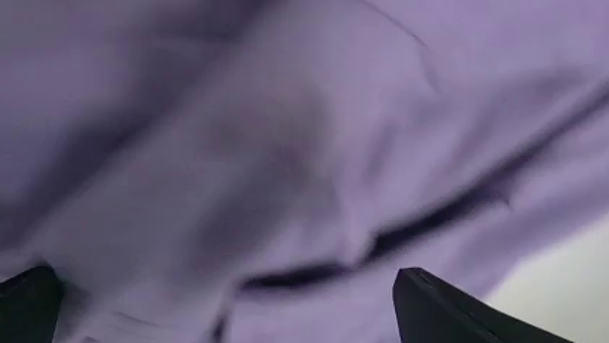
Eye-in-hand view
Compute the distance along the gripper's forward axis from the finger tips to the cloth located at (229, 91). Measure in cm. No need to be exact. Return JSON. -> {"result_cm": 3}
